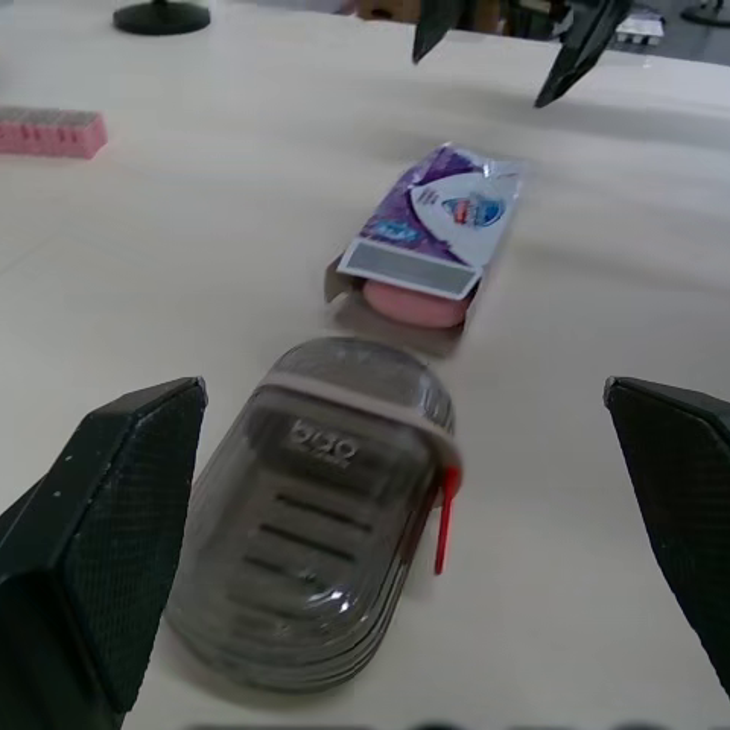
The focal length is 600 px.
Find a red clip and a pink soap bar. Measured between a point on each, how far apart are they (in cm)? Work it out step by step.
Red clip: at (453, 478), depth ≈ 18.6 cm
Pink soap bar: at (403, 304), depth ≈ 26.0 cm
Gap in the image plane ≈ 6.3 cm
Depth gap = 26.0 - 18.6 = 7.4 cm
Total distance = √(gap in the image plane² + depth gap²) = √(6.3² + 7.4²) = 9.7 cm
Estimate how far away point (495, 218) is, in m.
0.28
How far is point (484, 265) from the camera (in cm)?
26.0
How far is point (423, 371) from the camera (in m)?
0.21
